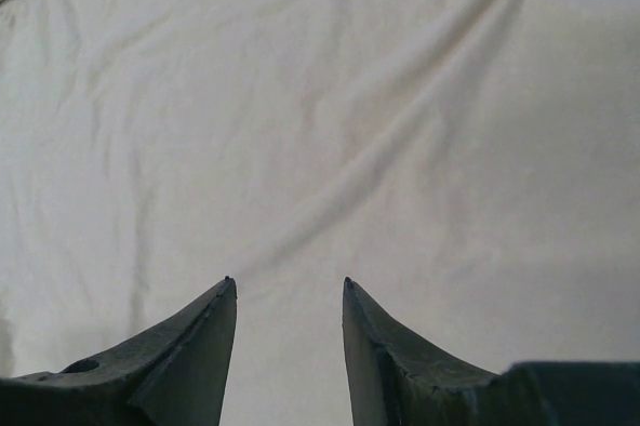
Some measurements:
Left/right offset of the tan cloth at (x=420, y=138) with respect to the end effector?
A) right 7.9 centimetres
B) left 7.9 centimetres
A) right 7.9 centimetres
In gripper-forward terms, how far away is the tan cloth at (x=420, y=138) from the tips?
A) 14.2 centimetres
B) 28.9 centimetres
A) 14.2 centimetres
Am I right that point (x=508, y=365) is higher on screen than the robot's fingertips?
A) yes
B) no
B) no
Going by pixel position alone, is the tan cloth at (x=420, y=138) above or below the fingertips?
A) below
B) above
B) above
